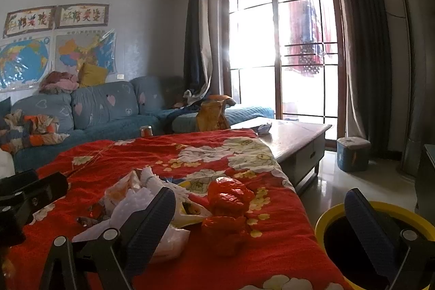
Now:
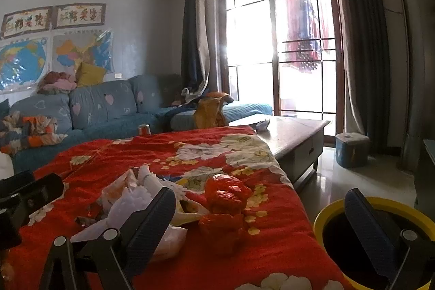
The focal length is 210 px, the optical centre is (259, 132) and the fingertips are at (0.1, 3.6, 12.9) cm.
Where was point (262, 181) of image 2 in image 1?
[265, 184]
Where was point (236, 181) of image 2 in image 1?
[238, 184]
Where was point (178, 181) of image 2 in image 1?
[181, 183]
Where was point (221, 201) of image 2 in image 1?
[224, 203]
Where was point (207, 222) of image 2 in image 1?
[210, 224]
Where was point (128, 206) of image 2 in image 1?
[131, 207]
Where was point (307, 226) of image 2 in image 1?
[308, 229]
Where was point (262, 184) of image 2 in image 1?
[264, 187]
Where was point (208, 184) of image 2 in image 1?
[211, 186]
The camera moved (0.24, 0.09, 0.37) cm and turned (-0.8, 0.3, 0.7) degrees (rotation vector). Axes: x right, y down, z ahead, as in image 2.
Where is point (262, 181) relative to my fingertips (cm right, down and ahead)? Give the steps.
Same point in image 1: (265, 184)
Lens distortion: small
Without the rotation = (265, 184) rotated by (0.8, -0.3, -0.7) degrees = (264, 181)
Shift in x = 264 - 262 = 2 px, too small to triangulate
Estimated depth ~ 38.8 cm
Right of the camera ~ 0.5 cm
Down from the camera ~ 9.3 cm
From the fingertips = (right, down, depth) - fingertips = (0.5, 9.3, 38.8) - (0.1, 3.6, 12.9) = (0.4, 5.7, 25.9) cm
If I closed now, would that point be between the fingertips? no
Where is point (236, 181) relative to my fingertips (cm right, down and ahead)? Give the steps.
Same point in image 1: (238, 184)
Lens distortion: small
Without the rotation = (238, 184) rotated by (0.8, -0.3, -0.7) degrees = (238, 181)
Shift in x = 238 - 236 = 2 px, too small to triangulate
Estimated depth ~ 32.8 cm
Right of the camera ~ -3.8 cm
Down from the camera ~ 7.9 cm
From the fingertips = (right, down, depth) - fingertips = (-3.8, 7.9, 32.8) - (0.1, 3.6, 12.9) = (-3.9, 4.3, 19.9) cm
If I closed now, would that point be between the fingertips? no
